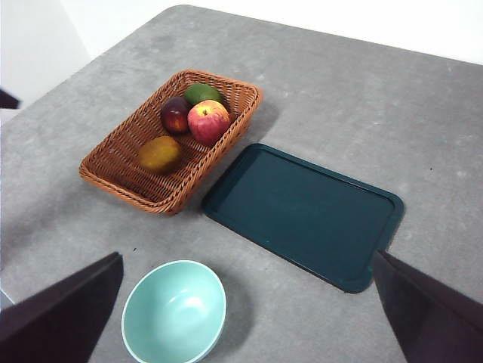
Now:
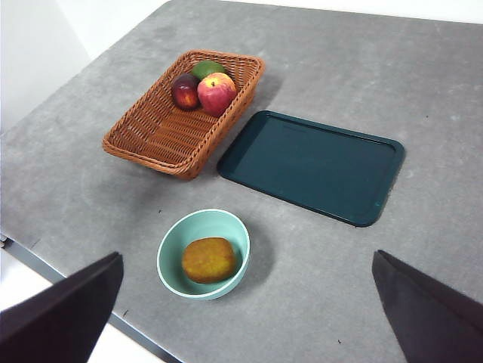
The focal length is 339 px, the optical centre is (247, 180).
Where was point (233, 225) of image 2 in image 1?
[209, 282]
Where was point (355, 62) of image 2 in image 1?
[359, 97]
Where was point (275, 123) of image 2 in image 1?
[268, 159]
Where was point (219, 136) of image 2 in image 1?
[206, 170]
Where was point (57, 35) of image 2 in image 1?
[55, 29]
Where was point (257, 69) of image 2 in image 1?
[254, 100]
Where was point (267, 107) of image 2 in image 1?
[261, 140]
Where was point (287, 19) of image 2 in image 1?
[291, 40]
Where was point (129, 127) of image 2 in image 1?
[111, 150]
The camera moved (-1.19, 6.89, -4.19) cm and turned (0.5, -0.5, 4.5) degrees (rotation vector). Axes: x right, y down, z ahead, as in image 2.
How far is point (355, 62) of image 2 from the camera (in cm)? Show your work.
Same point in image 1: (359, 97)
Lens distortion: small
With the camera's turn undone = (359, 97) rotated by (-0.5, 0.5, -4.5) degrees = (355, 91)
Disparity in y = 91 − 62 = 29 px
Pixels from centre = 91 − 180 = -89 px
Depth = (focal length × move down − pixels from centre × move ahead) ÷ disparity = (339 × 6.89 − (-89) × (-4.19)) ÷ 29 = (2335.71 − 372.91) ÷ 29 = 1962.8 ÷ 29 = 67.7 cm
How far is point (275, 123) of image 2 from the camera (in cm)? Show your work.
Same point in image 1: (268, 159)
Lens distortion: small
With the camera's turn undone = (268, 159) rotated by (-0.5, 0.5, -4.5) degrees = (269, 160)
Disparity in y = 160 − 123 = 37 px
Pixels from centre = 160 − 180 = -20 px
Depth = (focal length × move down − pixels from centre × move ahead) ÷ disparity = (339 × 6.89 − (-20) × (-4.19)) ÷ 37 = (2335.71 − 83.8) ÷ 37 = 2251.91 ÷ 37 = 60.9 cm
